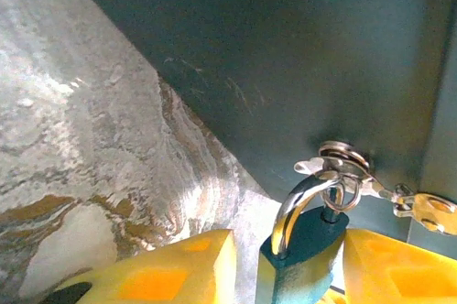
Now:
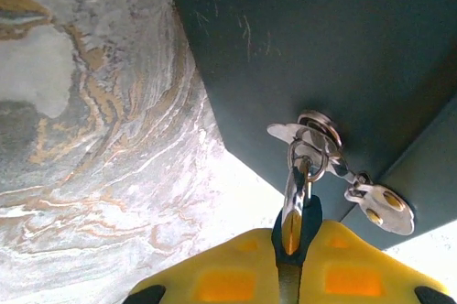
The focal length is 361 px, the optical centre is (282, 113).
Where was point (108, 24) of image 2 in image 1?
[124, 177]
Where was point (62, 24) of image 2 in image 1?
[87, 199]
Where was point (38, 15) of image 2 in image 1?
[66, 203]
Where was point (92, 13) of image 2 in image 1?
[108, 177]
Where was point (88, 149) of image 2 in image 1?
hidden
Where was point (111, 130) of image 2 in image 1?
hidden
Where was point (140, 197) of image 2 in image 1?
hidden
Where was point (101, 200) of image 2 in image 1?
out of view
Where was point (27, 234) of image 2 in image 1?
out of view
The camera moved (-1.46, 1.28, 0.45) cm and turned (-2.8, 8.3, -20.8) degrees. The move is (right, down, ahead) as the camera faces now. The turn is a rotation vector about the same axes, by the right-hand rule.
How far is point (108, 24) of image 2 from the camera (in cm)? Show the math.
In image 1: (124, 177)
Lens distortion: small
Corrected for the turn = (124, 177) rotated by (2.8, -8.3, 20.8) degrees = (48, 89)
Shift in y = 89 - 24 = 65 px
Pixels from centre = 89 - 113 = -24 px
Depth = (focal length · move down - pixels from centre · move ahead) / shift = (361 · 1.28 - (-24) · 0.45) / 65 = (462.08 - (-10.8)) / 65 = 472.88 / 65 = 7.3 cm
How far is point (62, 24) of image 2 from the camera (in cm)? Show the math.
In image 1: (87, 199)
Lens distortion: small
Corrected for the turn = (87, 199) rotated by (2.8, -8.3, 20.8) degrees = (-2, 97)
Shift in y = 97 - 24 = 73 px
Pixels from centre = 97 - 113 = -16 px
Depth = (focal length · move down - pixels from centre · move ahead) / shift = (361 · 1.28 - (-16) · 0.45) / 73 = (462.08 - (-7.2)) / 73 = 469.28 / 73 = 6.4 cm
